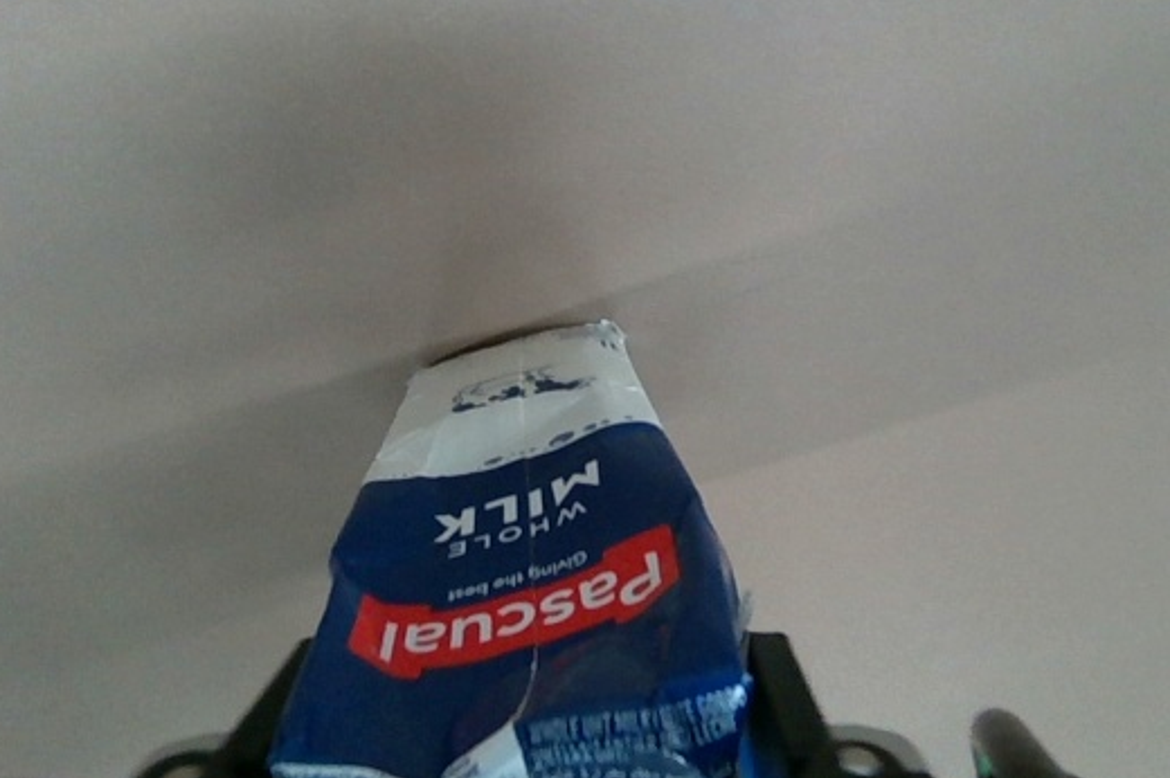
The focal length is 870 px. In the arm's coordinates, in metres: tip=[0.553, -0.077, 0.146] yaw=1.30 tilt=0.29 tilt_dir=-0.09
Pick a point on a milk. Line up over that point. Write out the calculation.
Milk: pixel (525, 632)
Where the gripper would land: (540, 356)
Offset right in the image: about -0.002 m
Offset up in the image: about 0.029 m (measured in the arm's xy plane; from this camera angle, the point appears below the landing spot)
Image right, in the arm's axes = (cos(yaw), sin(yaw)) = (cos(1.30), sin(1.30)) = (0.267, 0.964)
Image up, in the arm's axes = (-sin(yaw), cos(yaw)) = (-0.964, 0.267)
Move = offset right * image right + offset up * image up = -0.002 * (0.267, 0.964) + 0.029 * (-0.964, 0.267) = (-0.028, 0.006) m
Target = tip + move = (0.553, -0.077) + (-0.028, 0.006) = (0.525, -0.071) m
Distance to move = sqrt((-0.028)^2 + 0.006^2) = 0.029 m
Already lined up (within 0.02 m)? 0.029 >= 0.02, so no
